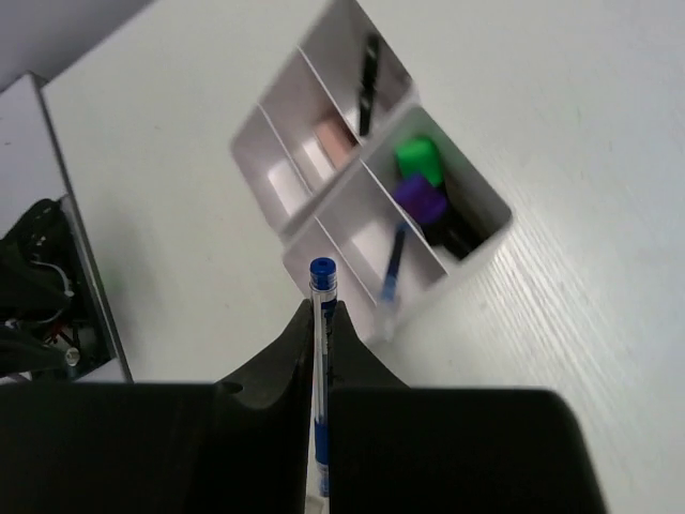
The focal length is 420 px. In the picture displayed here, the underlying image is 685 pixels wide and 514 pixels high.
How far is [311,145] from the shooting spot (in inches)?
16.05

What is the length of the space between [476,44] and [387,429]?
0.424 metres

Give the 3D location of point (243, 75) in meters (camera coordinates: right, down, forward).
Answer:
(-0.107, -0.203, 0.450)

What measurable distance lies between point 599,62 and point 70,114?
1.916ft

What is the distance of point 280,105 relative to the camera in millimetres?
343

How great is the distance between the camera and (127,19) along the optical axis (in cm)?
53.6

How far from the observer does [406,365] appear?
1.187 ft

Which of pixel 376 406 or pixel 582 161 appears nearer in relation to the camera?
pixel 376 406

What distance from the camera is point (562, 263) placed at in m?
0.336

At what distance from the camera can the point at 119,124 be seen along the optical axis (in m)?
0.494

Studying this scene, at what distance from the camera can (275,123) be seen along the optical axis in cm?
35.0

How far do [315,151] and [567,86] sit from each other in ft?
0.749

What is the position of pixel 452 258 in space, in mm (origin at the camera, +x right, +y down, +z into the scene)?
(88, -4, 339)

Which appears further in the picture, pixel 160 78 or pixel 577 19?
pixel 160 78

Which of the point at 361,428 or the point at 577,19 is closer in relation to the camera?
the point at 361,428

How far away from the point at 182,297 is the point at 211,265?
0.153 feet

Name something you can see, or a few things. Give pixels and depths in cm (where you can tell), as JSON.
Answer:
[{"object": "thin blue pen", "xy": [321, 364]}, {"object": "white desk", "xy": [557, 321], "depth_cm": 33.2}, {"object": "purple-capped marker", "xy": [420, 199], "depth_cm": 28.5}, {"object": "green-capped marker", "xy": [417, 161], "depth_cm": 28.3}, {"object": "pale grey-white compartmented plastic tray", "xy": [439, 277]}]

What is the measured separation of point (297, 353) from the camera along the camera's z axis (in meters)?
0.096
